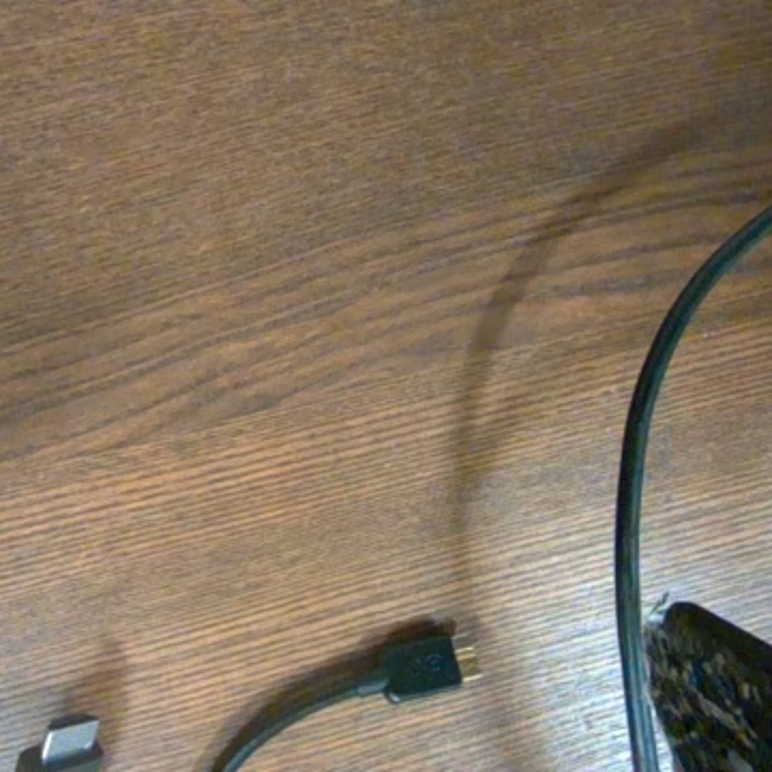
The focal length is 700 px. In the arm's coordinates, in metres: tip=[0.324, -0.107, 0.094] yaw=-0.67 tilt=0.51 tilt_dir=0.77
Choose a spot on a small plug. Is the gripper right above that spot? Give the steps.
Small plug: pixel (429, 663)
Going straight down, the gripper lands at: (303, 524)
Offset right in the picture ≈ 0.036 m
Offset up in the picture ≈ -0.039 m
Picture right, in the arm's axes = (cos(yaw), sin(yaw)) = (cos(-0.67), sin(-0.67)) = (0.784, -0.621)
Picture up, in the arm's axes = (-sin(yaw), cos(yaw)) = (0.621, 0.784)
Move = offset right × picture right + offset up × picture up = 0.036 × (0.784, -0.621) + (-0.039) × (0.621, 0.784) = (0.004, -0.053) m
Goal = tip + move = (0.324, -0.107) + (0.004, -0.053) = (0.328, -0.160) m
Distance to move = √(0.004² + (-0.053)²) = 0.053 m
Lined up (within 0.02 m)? 0.053 ≥ 0.02, so no
